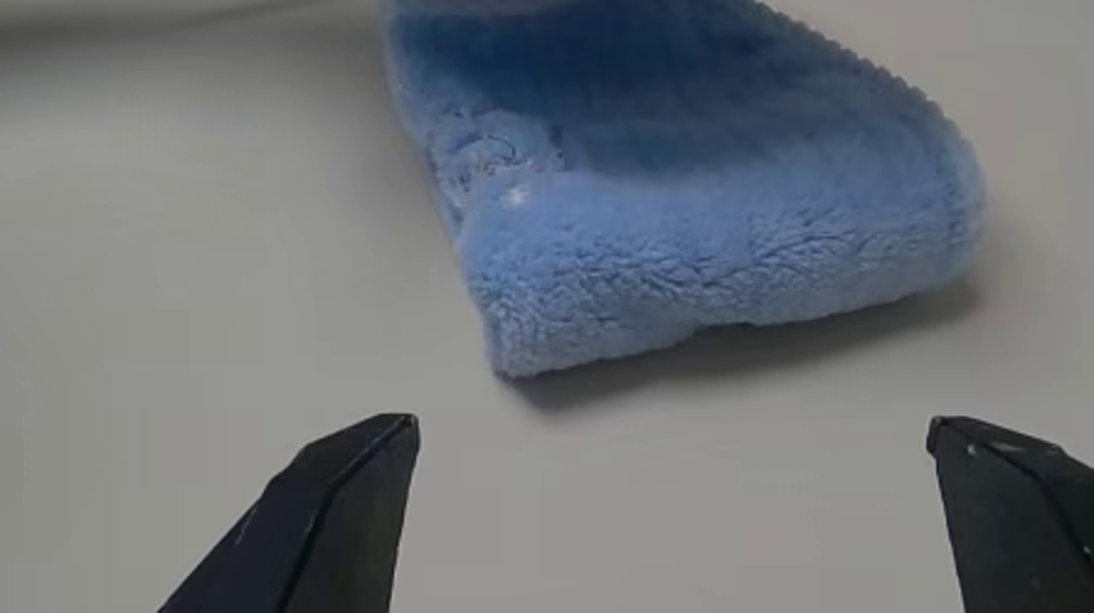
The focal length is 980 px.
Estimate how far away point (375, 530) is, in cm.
10.7
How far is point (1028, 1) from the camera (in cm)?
37.5
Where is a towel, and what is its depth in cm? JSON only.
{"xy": [681, 121], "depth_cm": 22.7}
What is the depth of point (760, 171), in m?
0.21
